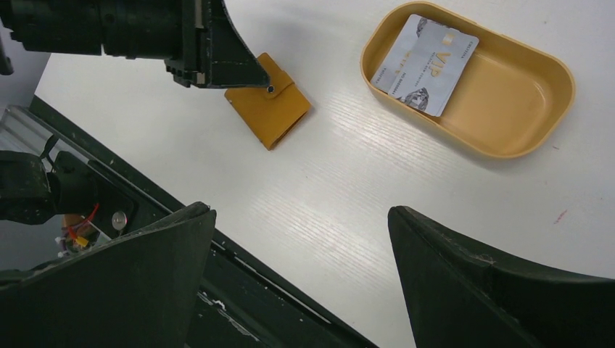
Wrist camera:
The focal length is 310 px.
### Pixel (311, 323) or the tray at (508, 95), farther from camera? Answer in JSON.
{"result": "pixel (311, 323)"}

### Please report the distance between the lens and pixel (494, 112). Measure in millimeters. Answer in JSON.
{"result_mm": 316}

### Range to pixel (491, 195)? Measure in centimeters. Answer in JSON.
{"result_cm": 31.6}

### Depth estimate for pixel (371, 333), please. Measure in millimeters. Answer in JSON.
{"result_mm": 345}

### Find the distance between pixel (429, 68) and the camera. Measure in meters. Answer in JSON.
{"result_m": 0.315}

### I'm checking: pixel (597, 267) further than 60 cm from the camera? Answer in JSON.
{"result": false}

